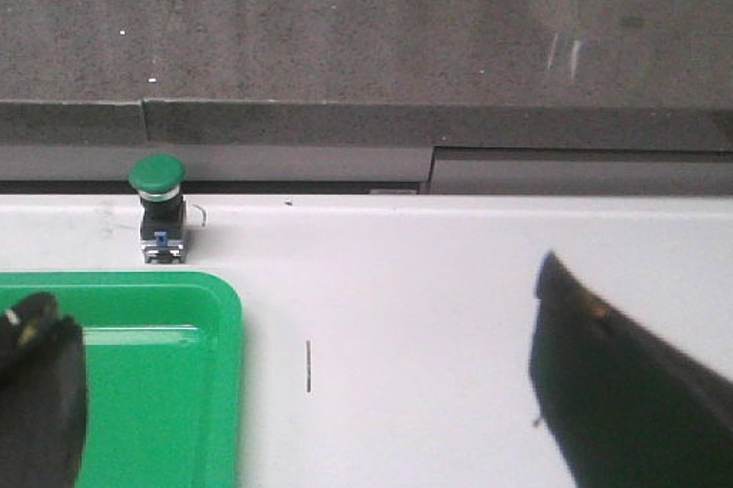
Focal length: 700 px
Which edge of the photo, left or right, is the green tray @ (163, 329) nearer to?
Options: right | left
left

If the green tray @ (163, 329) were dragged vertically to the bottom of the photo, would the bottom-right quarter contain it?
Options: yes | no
no

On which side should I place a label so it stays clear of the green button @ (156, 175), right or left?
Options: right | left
right

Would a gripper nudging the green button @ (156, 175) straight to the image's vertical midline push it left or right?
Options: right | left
right

